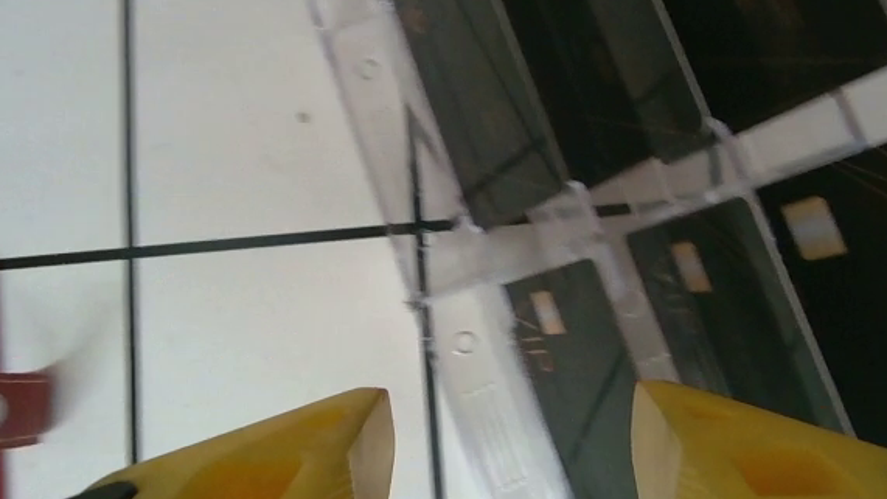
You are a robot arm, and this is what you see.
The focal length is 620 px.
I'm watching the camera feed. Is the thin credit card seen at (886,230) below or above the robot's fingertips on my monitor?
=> above
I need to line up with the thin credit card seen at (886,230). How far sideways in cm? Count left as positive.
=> -6.3
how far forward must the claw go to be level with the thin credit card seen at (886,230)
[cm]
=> 2.1
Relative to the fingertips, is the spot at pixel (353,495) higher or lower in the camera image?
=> lower
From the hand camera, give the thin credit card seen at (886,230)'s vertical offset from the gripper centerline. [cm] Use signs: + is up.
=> +2.1
